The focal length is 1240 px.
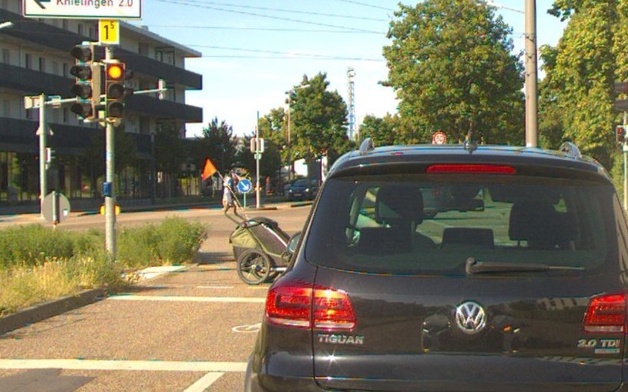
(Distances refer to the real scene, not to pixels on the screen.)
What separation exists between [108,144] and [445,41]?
22088mm

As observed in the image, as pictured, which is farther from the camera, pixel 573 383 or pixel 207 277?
pixel 207 277

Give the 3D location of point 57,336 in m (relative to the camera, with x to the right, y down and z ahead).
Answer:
(-2.42, 1.28, 12.36)

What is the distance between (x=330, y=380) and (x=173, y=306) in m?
10.6

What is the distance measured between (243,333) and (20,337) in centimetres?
207

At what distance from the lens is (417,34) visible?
223ft

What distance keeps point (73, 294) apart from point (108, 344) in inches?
149

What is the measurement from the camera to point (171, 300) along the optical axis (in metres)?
15.8

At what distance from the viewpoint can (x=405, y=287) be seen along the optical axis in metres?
4.61

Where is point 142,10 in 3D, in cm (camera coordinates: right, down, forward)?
(-264, -277, 1992)

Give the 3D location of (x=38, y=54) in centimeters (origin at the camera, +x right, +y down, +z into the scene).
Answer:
(-1730, -862, 8210)

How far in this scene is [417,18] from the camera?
67923 millimetres

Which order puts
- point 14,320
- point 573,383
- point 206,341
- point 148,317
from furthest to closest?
point 148,317
point 14,320
point 206,341
point 573,383

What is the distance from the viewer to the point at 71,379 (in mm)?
9690

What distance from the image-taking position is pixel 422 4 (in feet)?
226

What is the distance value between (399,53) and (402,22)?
2.79 metres

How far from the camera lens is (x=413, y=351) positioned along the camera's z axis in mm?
4724

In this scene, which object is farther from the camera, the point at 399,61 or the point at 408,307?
the point at 399,61

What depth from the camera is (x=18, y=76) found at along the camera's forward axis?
74.6 m

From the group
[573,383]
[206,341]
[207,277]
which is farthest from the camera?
[207,277]

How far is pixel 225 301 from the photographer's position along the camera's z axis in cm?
1578

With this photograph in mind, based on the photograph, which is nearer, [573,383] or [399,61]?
[573,383]

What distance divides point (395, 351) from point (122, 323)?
9029mm
